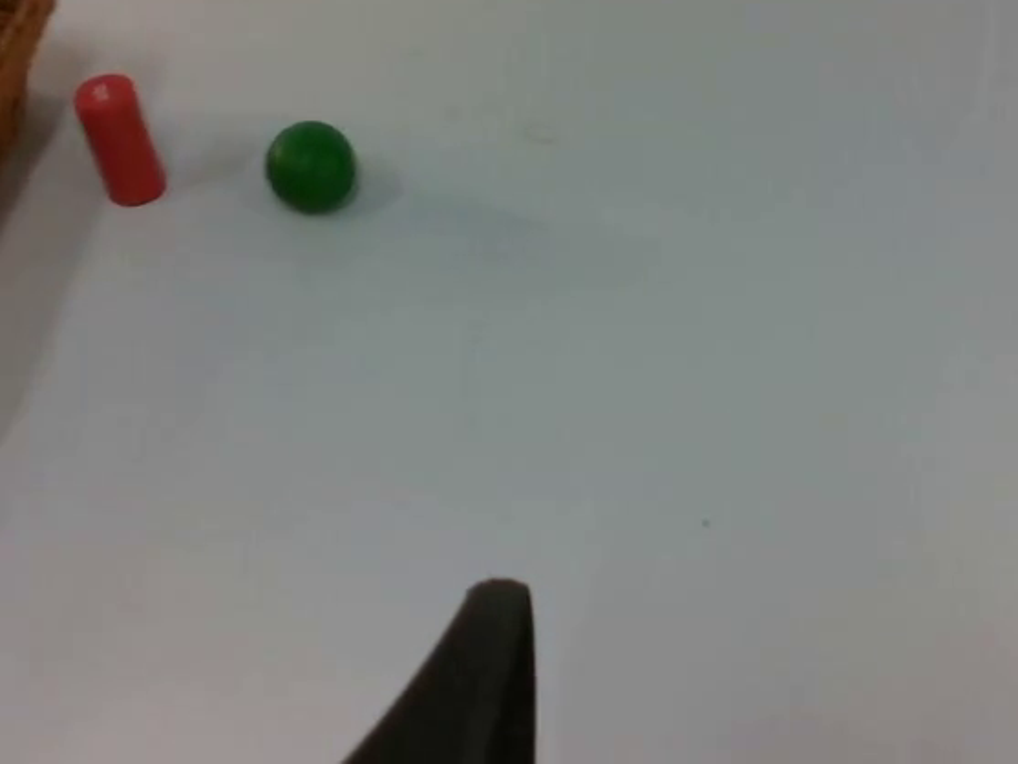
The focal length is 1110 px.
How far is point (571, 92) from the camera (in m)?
0.64
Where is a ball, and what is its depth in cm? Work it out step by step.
Pixel: (311, 165)
Opposite edges: (310, 121), (310, 212)
Size in the image = 212 - 121 = 91 px
Real size ≈ 4.5 cm
Distance = focal length * real size / size in the image = 1110 * 4.5 / 91 = 54.9 cm
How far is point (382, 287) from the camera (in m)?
0.54
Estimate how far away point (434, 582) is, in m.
0.44
